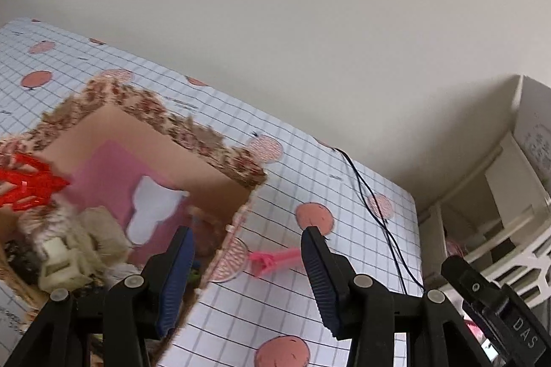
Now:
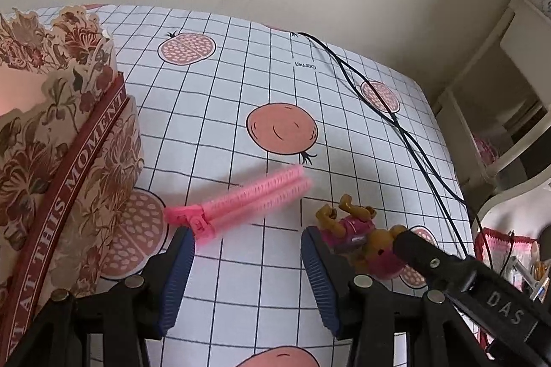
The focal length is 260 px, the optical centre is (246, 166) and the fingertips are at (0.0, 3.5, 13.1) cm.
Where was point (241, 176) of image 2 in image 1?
[290, 243]
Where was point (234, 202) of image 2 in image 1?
[287, 255]
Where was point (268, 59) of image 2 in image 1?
[313, 169]
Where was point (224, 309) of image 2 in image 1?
[269, 308]
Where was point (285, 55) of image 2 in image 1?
[325, 168]
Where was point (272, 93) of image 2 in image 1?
[312, 196]
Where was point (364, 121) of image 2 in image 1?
[363, 222]
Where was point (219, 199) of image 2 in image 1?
[279, 252]
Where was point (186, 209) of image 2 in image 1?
[262, 253]
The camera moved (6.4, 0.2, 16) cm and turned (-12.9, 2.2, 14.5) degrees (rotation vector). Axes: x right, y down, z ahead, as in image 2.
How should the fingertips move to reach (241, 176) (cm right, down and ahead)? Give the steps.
In image 1: (290, 243)
Lens distortion: too large to triangulate
Estimated depth ≈ 20.1 cm
Right of the camera = (x − centre x) × depth / focal length = (241 − 246) × 20.1 / 260 = -0.4 cm
Down from the camera = (y − centre y) × depth / focal length = (176 − 166) × 20.1 / 260 = 0.8 cm
From the fingertips = (right, down, depth) − fingertips = (-0.4, 0.8, 20.1) − (0.0, 3.5, 13.1) = (-0.4, -2.7, 7.0) cm
If I closed now, would that point be between the fingertips? no
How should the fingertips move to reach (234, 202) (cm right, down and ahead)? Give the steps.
In image 1: (287, 255)
Lens distortion: too large to triangulate
Estimated depth ≈ 16.5 cm
Right of the camera = (x − centre x) × depth / focal length = (234 − 246) × 16.5 / 260 = -0.8 cm
Down from the camera = (y − centre y) × depth / focal length = (202 − 166) × 16.5 / 260 = 2.3 cm
From the fingertips = (right, down, depth) − fingertips = (-0.8, 2.3, 16.5) − (0.0, 3.5, 13.1) = (-0.8, -1.2, 3.4) cm
If I closed now, would that point be between the fingertips? no
